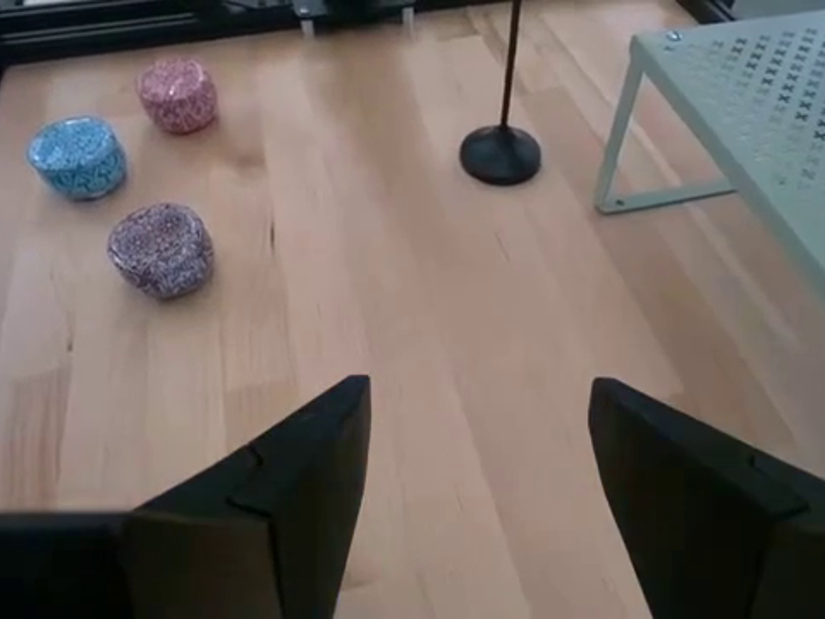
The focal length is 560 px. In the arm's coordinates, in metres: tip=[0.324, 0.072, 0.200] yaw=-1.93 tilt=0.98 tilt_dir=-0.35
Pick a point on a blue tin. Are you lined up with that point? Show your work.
Blue tin: at (76, 152)
Going straight down, the gripper lands at: (461, 589)
Gap right in the image ≈ -0.283 m
Gap up in the image ≈ 0.289 m
Image right, in the arm's axes = (cos(yaw), sin(yaw)) = (cos(-1.93), sin(-1.93)) = (-0.352, -0.936)
Image up, in the arm's axes = (-sin(yaw), cos(yaw)) = (0.936, -0.352)
Move = gap right × image right + gap up × image up = -0.283 × (-0.352, -0.936) + 0.289 × (0.936, -0.352) = (0.370, 0.163) m
Goal = tip + move = (0.324, 0.072) + (0.370, 0.163) = (0.694, 0.235) m
Distance to move = √(0.370² + 0.163²) = 0.404 m
Lined up (within 0.02 m)? 0.404 ≥ 0.02, so no
